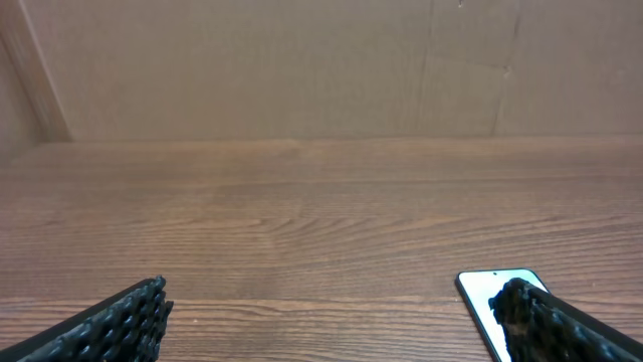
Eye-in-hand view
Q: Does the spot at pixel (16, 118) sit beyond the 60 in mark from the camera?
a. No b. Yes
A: a
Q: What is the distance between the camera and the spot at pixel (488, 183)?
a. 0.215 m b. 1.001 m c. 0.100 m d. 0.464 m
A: d
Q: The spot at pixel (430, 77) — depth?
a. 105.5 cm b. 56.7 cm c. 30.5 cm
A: b
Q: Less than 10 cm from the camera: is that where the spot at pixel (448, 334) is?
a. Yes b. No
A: b
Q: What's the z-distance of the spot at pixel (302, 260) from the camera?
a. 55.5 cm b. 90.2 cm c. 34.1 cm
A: c
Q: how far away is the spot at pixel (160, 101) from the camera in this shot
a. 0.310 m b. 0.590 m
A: b
